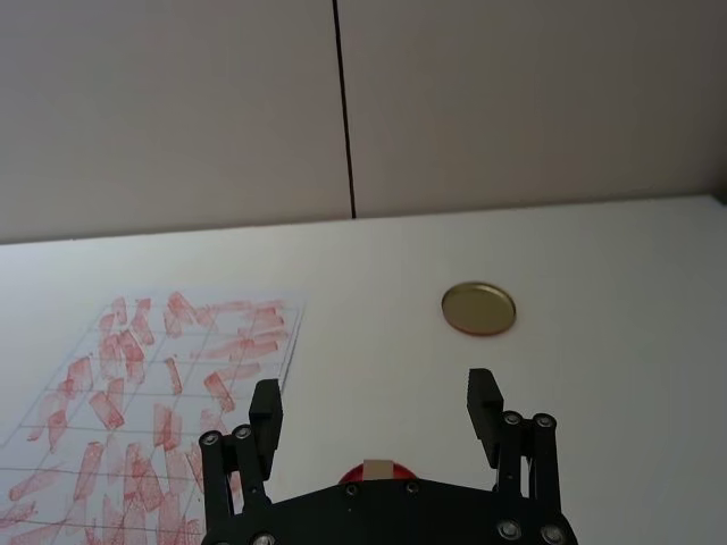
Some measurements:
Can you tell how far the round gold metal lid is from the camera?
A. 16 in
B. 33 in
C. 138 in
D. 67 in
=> A
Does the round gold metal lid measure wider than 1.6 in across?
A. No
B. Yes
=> B
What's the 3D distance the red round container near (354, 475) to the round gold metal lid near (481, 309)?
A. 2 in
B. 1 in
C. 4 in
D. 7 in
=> D
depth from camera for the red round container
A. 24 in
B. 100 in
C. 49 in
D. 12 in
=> D
